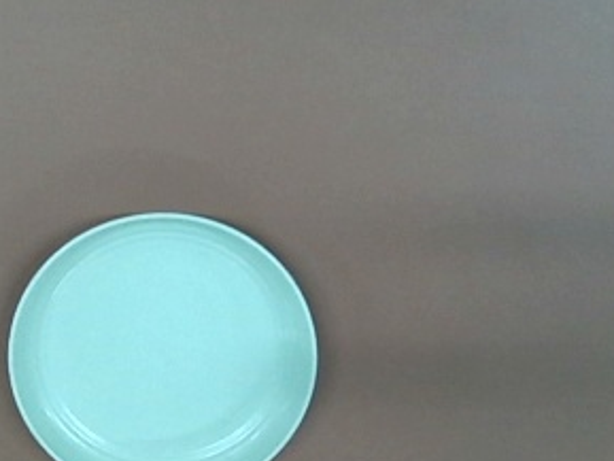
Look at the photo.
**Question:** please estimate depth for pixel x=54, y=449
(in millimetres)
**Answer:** around 519 mm

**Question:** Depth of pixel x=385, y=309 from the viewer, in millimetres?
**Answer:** around 554 mm

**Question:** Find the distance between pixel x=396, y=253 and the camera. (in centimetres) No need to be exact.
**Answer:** around 55 cm

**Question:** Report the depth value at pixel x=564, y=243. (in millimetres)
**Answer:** around 562 mm

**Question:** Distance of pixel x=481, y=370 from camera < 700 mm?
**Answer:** yes

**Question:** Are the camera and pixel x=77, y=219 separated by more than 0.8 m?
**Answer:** no

